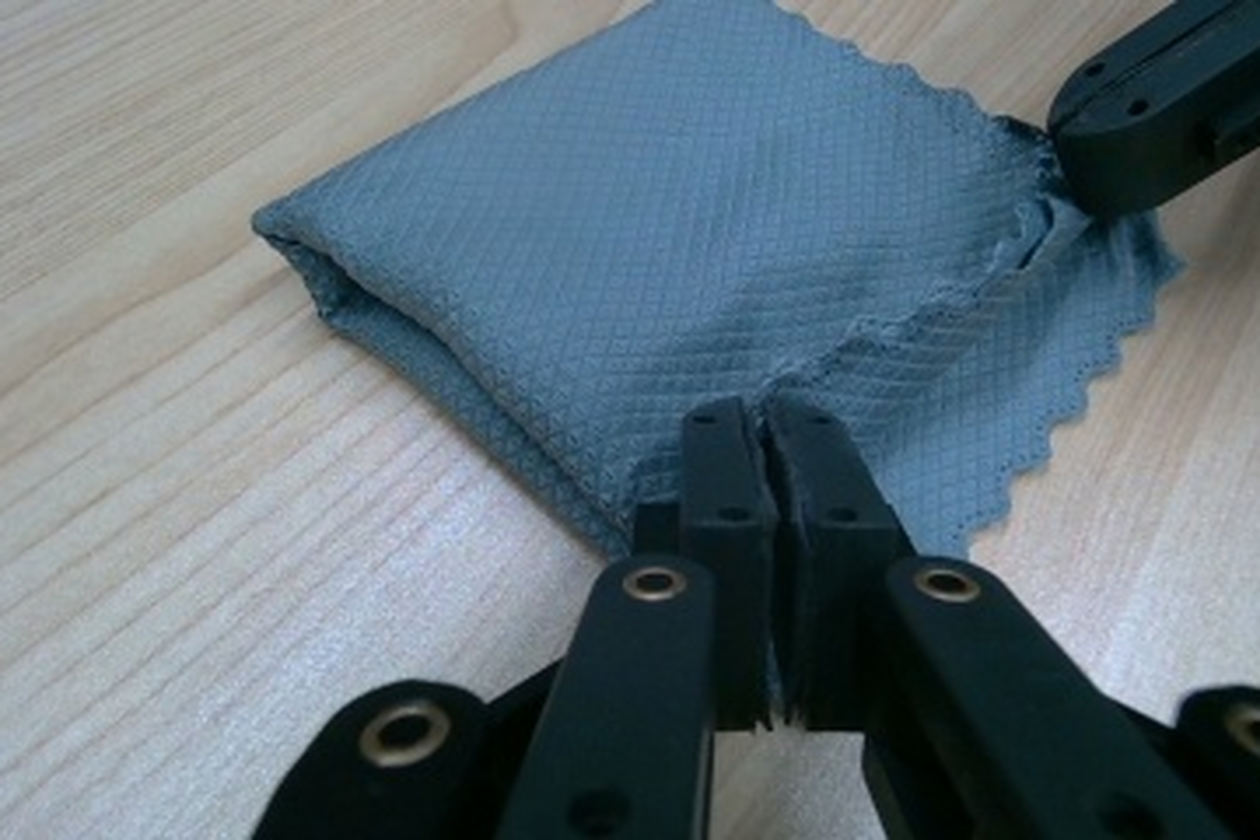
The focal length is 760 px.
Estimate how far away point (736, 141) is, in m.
0.148
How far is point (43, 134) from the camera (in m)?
0.148
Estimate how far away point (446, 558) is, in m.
0.112
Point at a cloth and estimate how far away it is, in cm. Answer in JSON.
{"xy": [712, 215], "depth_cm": 13.2}
